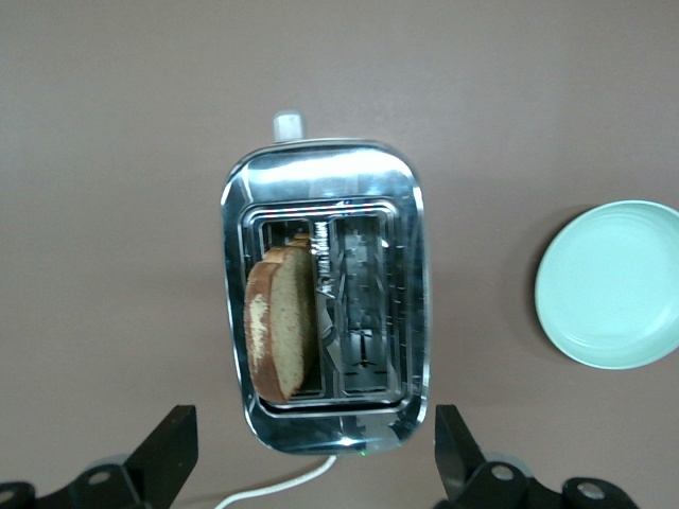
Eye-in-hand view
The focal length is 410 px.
Q: Give me the width of the toaster located at (350, 193), please. Roughly is fine. Spell it out.
A: Fifteen centimetres
Q: The toaster located at (350, 193) — how long is it? Roughly is fine. Spell it out.
A: Twenty-four centimetres
